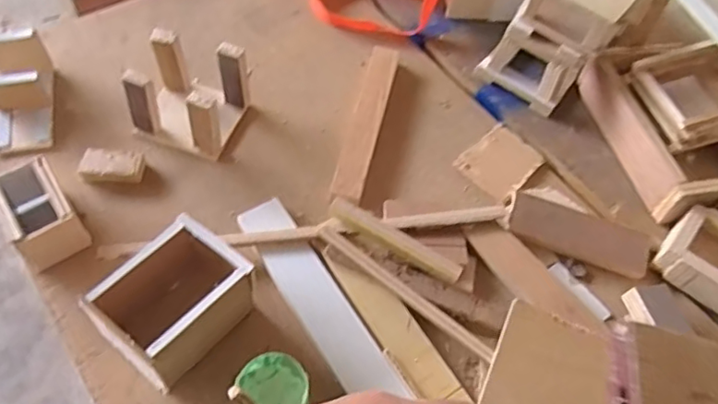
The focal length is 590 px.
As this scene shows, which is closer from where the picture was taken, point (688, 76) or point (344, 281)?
point (344, 281)

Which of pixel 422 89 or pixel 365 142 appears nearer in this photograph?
pixel 365 142

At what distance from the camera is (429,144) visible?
2.245 ft

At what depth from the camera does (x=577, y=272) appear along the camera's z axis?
2.026 feet

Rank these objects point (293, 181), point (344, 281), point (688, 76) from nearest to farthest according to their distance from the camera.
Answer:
point (344, 281), point (293, 181), point (688, 76)

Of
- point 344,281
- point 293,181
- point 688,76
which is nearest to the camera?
point 344,281

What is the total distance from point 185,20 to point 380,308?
0.469m

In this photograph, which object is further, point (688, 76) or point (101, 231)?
point (688, 76)

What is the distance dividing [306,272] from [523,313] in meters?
0.209

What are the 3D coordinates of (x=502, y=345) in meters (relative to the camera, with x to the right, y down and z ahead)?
(0.131, 0.131, 0.540)

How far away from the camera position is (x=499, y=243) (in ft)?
1.998

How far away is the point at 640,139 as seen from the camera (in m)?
0.677

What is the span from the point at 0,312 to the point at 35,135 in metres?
0.902

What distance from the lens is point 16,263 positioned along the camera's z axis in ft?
4.699

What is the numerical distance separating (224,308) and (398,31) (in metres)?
0.457

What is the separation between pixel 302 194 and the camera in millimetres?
632

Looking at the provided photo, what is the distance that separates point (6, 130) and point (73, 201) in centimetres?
12.2

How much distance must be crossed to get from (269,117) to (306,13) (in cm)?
19.7

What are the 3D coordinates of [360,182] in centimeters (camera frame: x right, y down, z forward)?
(0.1, -2.1, 63.6)

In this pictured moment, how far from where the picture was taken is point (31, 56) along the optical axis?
690mm

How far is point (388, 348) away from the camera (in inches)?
21.05

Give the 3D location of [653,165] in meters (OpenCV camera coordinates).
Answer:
(0.331, -0.041, 0.662)

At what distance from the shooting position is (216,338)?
0.525 metres
